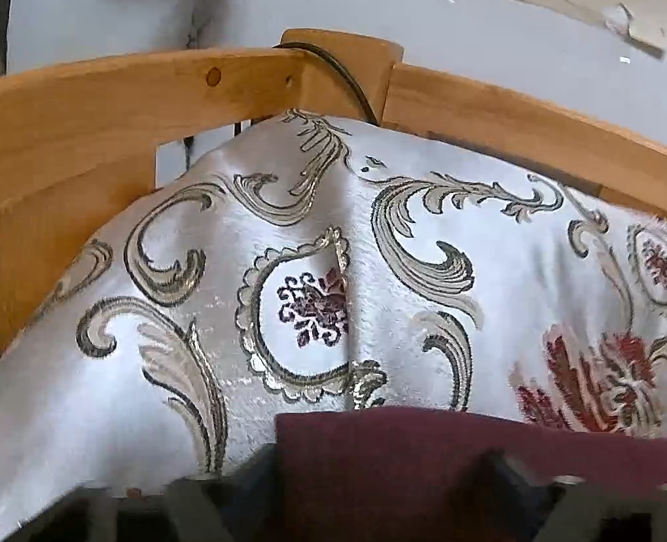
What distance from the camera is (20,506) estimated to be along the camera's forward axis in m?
0.12

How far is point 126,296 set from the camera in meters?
0.19

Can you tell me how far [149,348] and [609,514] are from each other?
0.523 feet

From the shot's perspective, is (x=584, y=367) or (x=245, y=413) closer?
(x=245, y=413)

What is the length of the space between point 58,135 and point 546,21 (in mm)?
426

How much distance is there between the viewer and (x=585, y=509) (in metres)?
0.08

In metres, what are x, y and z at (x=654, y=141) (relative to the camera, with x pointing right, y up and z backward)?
(0.281, 0.129, -0.364)

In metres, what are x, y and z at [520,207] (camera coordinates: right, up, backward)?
(0.113, 0.041, -0.286)

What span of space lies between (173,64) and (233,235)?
131 mm

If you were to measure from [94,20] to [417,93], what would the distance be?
0.49 meters

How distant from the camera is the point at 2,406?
0.454ft

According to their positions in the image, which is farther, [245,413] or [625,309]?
[625,309]

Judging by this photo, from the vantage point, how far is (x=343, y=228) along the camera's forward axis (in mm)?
226

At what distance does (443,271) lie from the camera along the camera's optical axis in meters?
0.23

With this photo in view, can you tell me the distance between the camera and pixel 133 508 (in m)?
0.08

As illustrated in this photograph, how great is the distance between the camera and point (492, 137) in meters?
0.41

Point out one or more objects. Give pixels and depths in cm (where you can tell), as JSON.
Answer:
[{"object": "bedspread", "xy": [314, 282], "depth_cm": 20.6}, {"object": "outstretched sleeve", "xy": [412, 465]}, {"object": "wooden bed rail", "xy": [118, 105], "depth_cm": 24.0}]

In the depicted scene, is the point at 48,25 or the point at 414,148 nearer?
the point at 414,148
